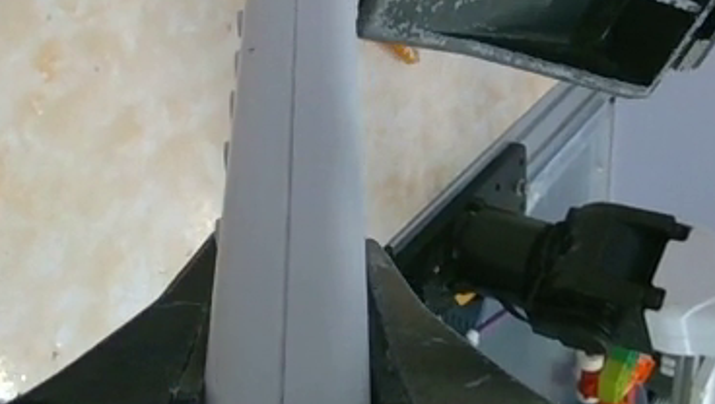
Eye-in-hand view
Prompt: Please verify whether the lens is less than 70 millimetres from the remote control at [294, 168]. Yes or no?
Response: no

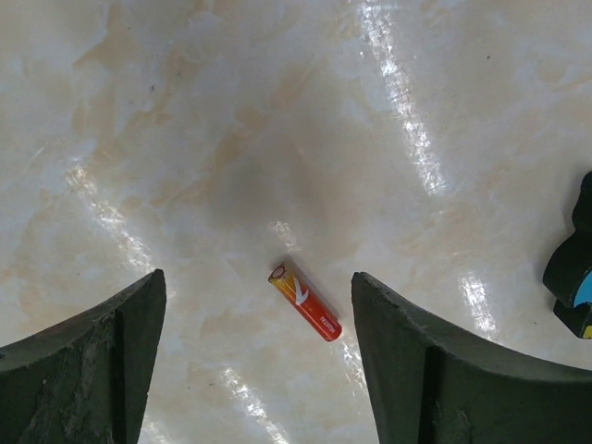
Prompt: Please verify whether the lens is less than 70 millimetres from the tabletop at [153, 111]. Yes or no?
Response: no

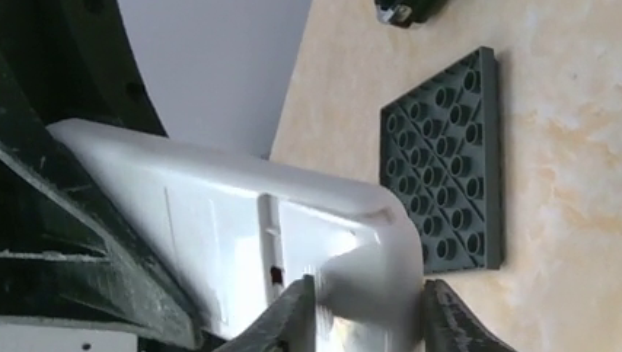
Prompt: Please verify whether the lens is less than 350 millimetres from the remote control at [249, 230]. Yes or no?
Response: yes

